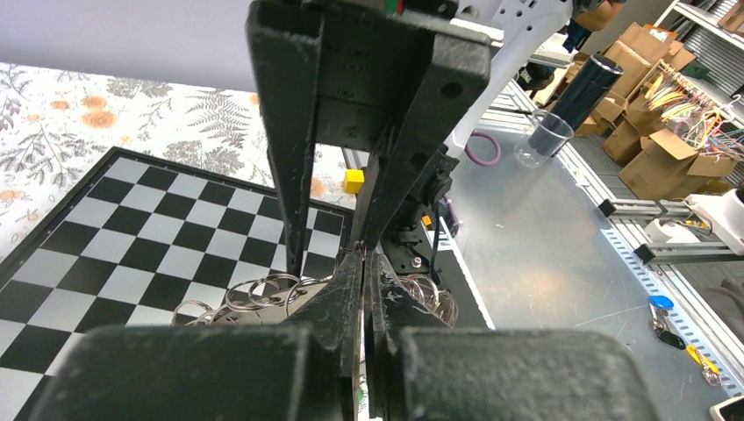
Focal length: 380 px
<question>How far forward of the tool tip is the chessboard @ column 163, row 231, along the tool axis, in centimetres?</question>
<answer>Approximately 16.6 centimetres.</answer>
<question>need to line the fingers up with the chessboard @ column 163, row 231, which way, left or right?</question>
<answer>For the chessboard @ column 163, row 231, it's left.</answer>
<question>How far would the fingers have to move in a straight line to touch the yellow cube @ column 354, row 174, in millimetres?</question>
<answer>Around 421 millimetres, I'd say.</answer>
